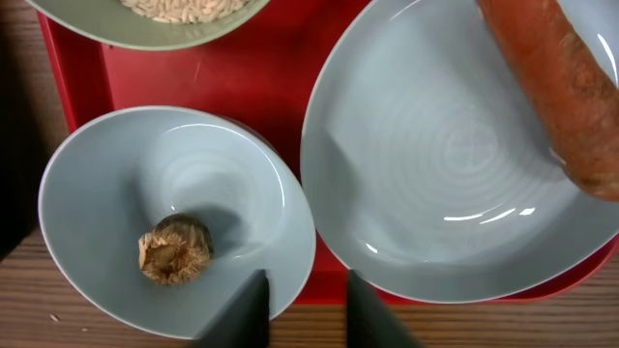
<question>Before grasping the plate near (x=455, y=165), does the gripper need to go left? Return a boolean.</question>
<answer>False</answer>
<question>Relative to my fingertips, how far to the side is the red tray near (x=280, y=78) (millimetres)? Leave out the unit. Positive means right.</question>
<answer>-14</answer>
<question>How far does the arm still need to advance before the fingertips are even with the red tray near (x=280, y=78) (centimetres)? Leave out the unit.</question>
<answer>9</answer>
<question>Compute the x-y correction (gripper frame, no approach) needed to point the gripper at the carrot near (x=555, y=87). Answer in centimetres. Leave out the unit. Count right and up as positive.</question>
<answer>10, 5</answer>
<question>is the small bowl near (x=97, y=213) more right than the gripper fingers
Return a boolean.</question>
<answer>False</answer>
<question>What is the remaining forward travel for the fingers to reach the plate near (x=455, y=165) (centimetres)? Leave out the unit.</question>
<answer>9</answer>
